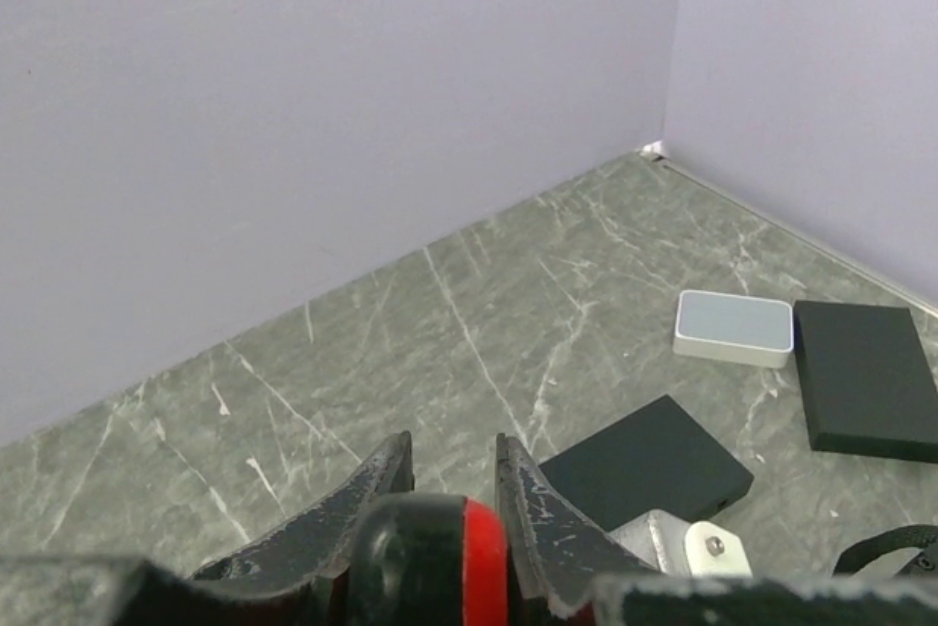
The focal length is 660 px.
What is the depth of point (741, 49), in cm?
73.0
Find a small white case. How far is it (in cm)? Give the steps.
Pixel: (733, 327)
Opposite edges: (676, 320), (793, 336)
Size in pixels = √((793 - 676)² + (336 - 320)²) = 118 px
Real size ≈ 10.4 cm
Distance = focal length · real size / size in pixels = 660 · 10.4 / 118 = 58.2 cm
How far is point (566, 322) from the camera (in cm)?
65.5
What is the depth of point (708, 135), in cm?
82.8
